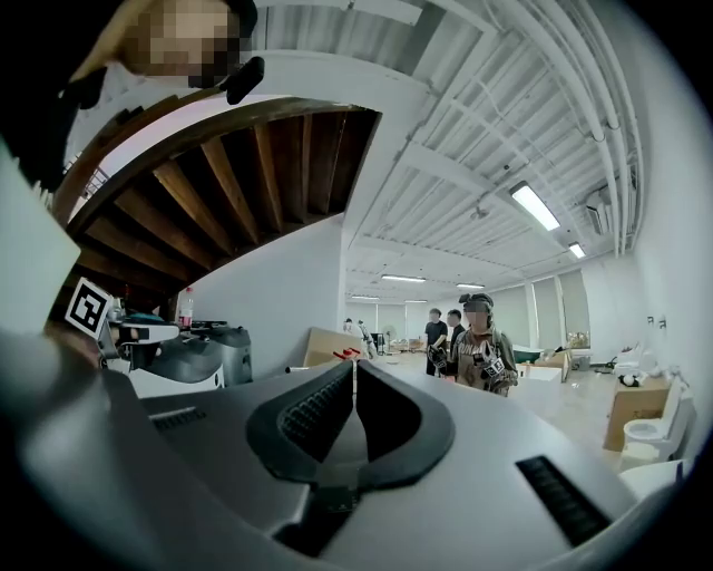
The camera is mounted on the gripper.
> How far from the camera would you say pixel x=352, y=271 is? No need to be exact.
roughly 451 cm
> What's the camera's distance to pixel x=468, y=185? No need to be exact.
roughly 126 cm
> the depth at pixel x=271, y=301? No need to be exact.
roughly 155 cm
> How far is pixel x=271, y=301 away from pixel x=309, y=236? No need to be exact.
roughly 81 cm
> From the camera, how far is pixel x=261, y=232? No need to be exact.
roughly 156 cm
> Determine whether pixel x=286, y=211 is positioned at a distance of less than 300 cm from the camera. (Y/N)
Y
